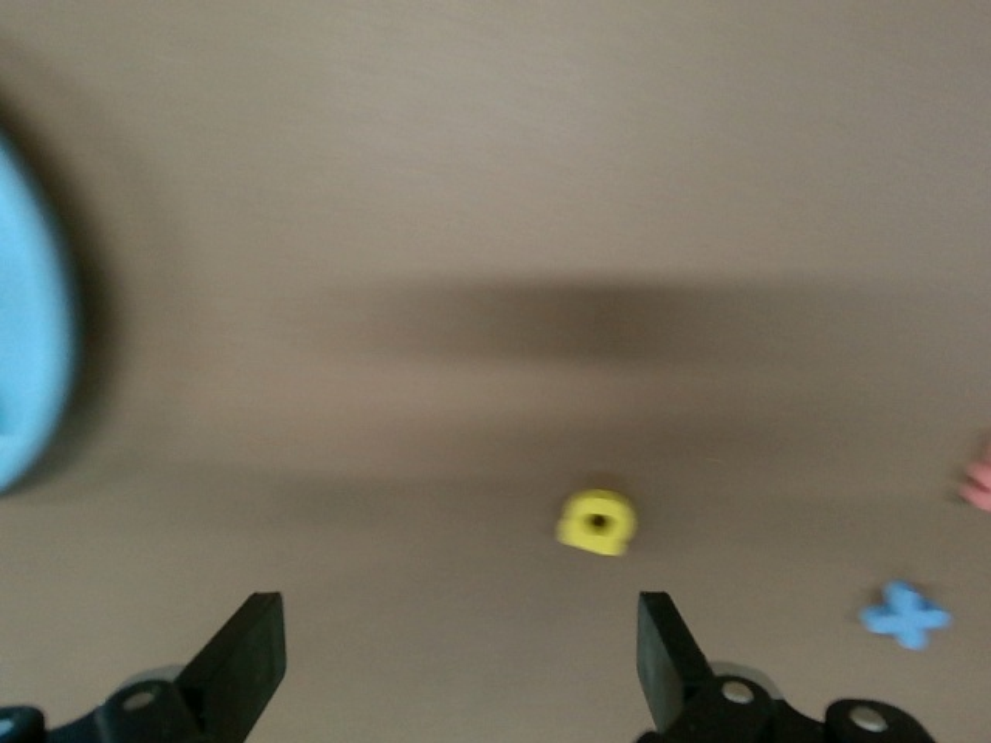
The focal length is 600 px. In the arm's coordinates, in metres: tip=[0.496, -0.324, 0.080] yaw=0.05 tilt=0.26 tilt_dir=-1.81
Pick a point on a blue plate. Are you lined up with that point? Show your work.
Blue plate: pixel (36, 285)
Where the gripper would land: (490, 460)
Error right in the image ≈ -0.159 m
Error up in the image ≈ 0.077 m
Image right, in the arm's axes = (cos(yaw), sin(yaw)) = (cos(0.05), sin(0.05)) = (0.999, 0.050)
Image up, in the arm's axes = (-sin(yaw), cos(yaw)) = (-0.050, 0.999)
Move = error right × image right + error up × image up = -0.159 × (0.999, 0.050) + 0.077 × (-0.050, 0.999) = (-0.163, 0.069) m
Target = tip + move = (0.496, -0.324) + (-0.163, 0.069) = (0.333, -0.255) m
Length of the move = √((-0.163)² + 0.069²) = 0.177 m
Lined up (within 0.02 m)? 0.177 ≥ 0.02, so no
